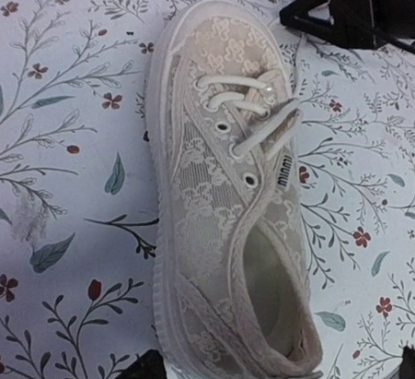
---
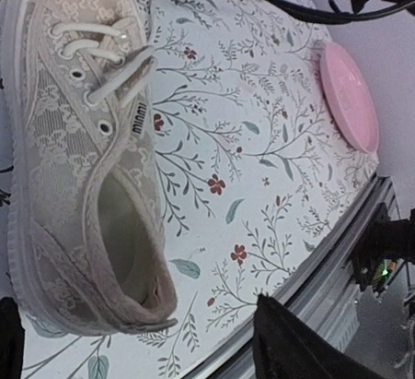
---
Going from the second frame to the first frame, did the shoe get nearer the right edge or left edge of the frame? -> right edge
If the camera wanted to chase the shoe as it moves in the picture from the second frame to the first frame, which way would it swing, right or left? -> right
